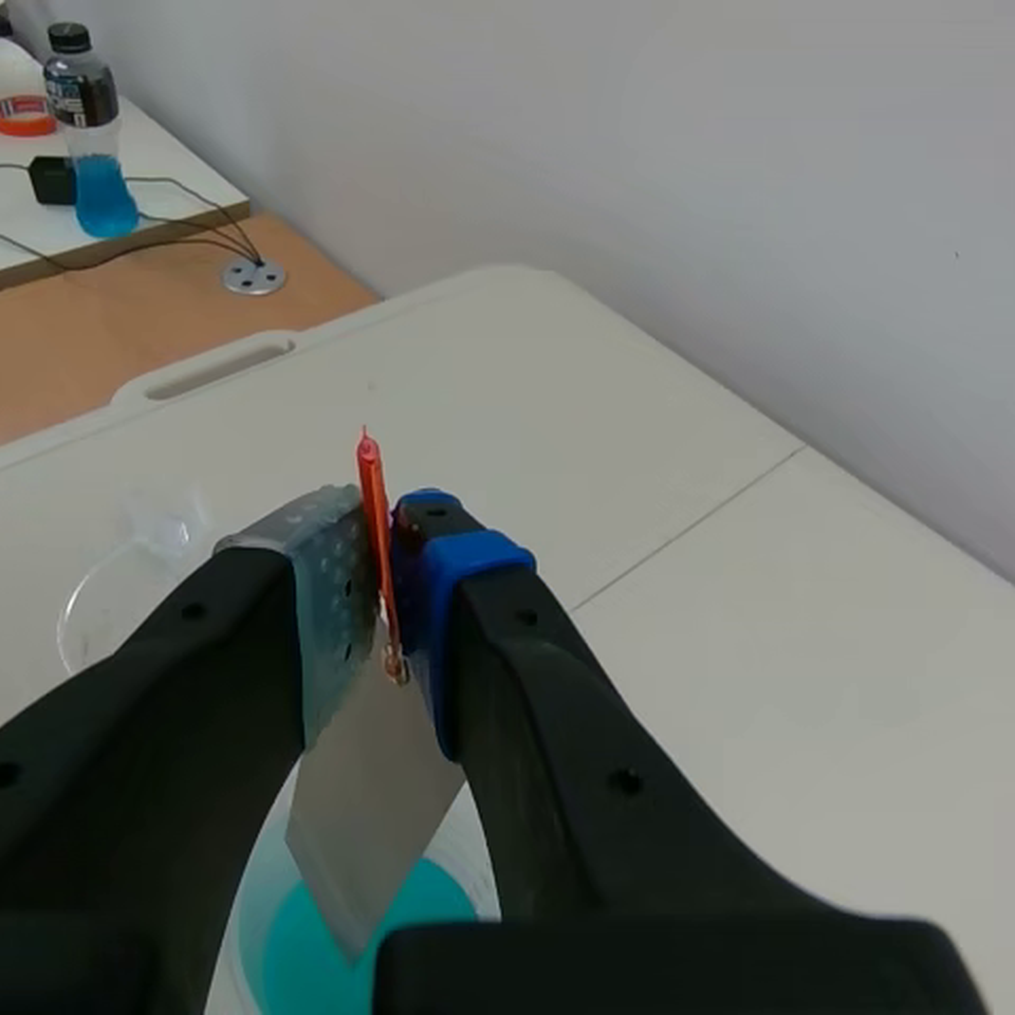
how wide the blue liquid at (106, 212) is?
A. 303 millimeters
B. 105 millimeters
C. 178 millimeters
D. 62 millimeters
D. 62 millimeters
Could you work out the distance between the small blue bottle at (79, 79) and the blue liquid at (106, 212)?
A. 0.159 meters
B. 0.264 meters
A. 0.159 meters
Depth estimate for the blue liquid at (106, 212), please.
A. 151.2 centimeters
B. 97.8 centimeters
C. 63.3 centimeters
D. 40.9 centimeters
B. 97.8 centimeters
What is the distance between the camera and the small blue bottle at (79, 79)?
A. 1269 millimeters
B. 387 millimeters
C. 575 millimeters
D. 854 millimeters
D. 854 millimeters
